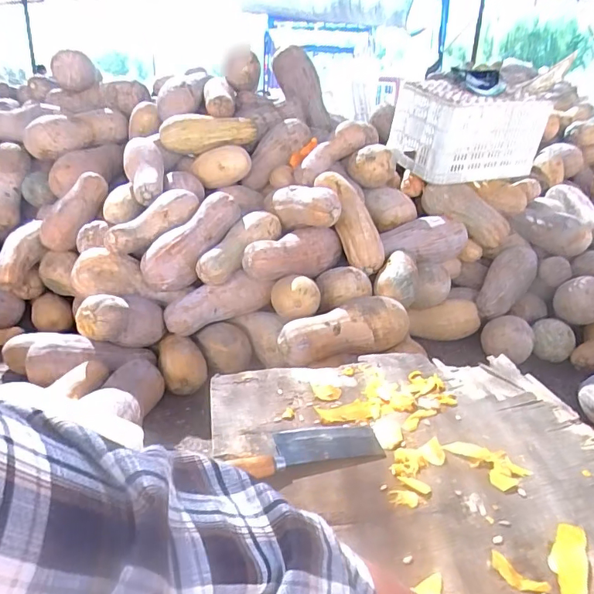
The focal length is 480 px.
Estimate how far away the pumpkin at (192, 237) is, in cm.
153.6
